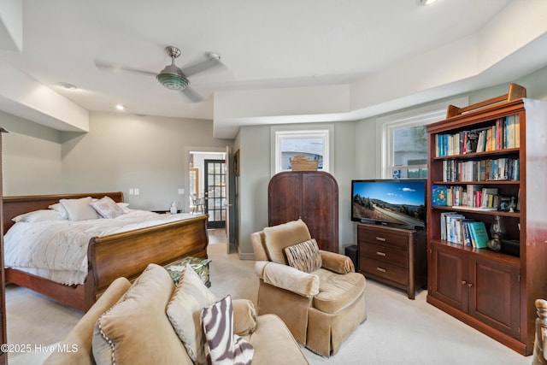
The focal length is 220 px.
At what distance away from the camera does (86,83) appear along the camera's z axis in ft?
10.3

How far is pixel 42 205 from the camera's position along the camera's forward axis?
3436 mm

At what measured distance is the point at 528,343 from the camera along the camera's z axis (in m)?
1.74

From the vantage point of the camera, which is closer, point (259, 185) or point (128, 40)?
point (128, 40)

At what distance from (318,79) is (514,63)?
194 centimetres

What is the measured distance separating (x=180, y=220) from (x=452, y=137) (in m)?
3.47

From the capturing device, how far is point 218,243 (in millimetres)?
5191

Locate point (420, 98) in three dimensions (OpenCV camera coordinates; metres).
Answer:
(1.86, -1.05, 2.76)

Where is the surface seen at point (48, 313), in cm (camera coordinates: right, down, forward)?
(-239, 139, 232)

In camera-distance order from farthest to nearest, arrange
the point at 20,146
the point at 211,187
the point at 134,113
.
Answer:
the point at 211,187, the point at 134,113, the point at 20,146

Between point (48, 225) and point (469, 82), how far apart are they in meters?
5.15

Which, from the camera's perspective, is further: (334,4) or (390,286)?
(390,286)

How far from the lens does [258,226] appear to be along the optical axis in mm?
3998

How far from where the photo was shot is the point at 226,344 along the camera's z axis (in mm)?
1139

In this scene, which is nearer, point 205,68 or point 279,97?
point 205,68

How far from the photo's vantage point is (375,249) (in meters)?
2.92

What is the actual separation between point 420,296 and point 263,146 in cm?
310

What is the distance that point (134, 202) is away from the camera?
4.65 m

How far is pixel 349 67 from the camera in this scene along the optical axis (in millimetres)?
2781

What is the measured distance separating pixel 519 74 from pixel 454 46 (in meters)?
0.64

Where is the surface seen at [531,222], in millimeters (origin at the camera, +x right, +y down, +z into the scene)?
(2081, 324, 1771)

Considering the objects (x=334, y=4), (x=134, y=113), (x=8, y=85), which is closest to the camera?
(x=334, y=4)

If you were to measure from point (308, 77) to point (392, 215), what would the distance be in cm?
220
